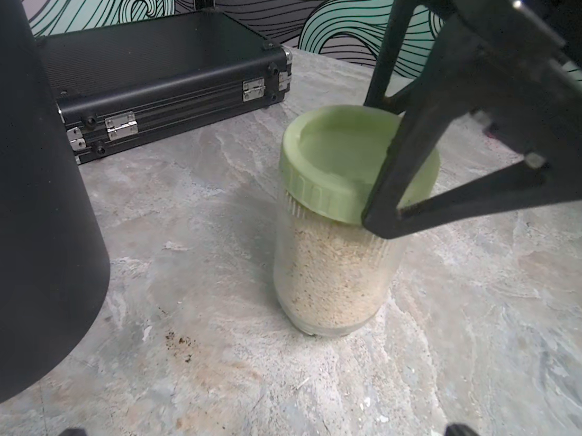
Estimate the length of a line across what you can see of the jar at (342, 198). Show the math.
True size ≈ 13.6 cm
Edges: (335, 335), (348, 105)
Size in the image = √((348 - 335)² + (335 - 105)²) = 230 px
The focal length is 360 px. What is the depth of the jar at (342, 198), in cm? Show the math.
Depth = focal length × true size / size in the image = 360 × 13.6 / 230 = 21.3 cm
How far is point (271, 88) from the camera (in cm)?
47.3
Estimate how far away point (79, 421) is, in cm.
22.0
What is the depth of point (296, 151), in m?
0.179
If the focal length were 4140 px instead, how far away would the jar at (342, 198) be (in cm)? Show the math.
Depth = focal length × true size / size in the image = 4140 × 13.6 / 230 = 244.8 cm
